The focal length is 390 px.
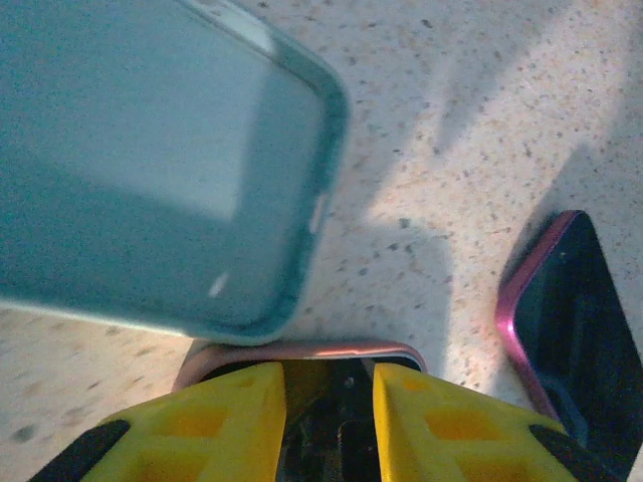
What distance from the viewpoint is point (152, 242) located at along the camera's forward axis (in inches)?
3.43

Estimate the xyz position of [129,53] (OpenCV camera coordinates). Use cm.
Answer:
(-4.2, -4.1, 8.4)

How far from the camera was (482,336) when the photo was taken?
0.495ft

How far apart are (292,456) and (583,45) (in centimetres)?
22.2

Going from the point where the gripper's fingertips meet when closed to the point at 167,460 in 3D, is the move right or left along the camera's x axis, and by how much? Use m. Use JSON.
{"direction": "left", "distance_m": 0.024}

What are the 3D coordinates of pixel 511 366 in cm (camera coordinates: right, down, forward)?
(7.9, 5.2, 16.2)

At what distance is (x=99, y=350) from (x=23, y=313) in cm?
1.6

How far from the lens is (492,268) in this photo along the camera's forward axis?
15.4 cm

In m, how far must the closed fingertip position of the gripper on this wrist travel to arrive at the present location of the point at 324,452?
0.02

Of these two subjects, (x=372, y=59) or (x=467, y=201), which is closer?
(x=372, y=59)

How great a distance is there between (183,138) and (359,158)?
0.05m

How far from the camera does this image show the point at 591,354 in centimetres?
17.7

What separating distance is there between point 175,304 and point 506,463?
0.07 metres

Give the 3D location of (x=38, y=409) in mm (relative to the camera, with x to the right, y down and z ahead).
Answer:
(-57, 34, 78)

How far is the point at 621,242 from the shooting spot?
0.698 feet

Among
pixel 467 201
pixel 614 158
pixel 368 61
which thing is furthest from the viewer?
pixel 614 158

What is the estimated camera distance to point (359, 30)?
0.12m

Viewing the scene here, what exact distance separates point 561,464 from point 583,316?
0.15 meters

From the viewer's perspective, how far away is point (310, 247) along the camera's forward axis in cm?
10.4

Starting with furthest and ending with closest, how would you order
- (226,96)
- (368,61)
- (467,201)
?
(467,201) > (368,61) > (226,96)

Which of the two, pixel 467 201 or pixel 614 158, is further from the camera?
pixel 614 158

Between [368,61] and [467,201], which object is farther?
[467,201]

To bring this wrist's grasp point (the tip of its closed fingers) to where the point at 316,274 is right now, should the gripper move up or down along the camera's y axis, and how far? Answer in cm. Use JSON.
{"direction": "up", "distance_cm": 2.4}

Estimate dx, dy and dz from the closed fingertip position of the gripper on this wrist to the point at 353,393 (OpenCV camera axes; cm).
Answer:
(0.7, 0.6, 1.1)

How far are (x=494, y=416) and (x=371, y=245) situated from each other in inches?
2.56

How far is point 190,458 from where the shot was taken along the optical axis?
2.24 inches

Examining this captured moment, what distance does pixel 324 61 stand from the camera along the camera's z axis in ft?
0.36
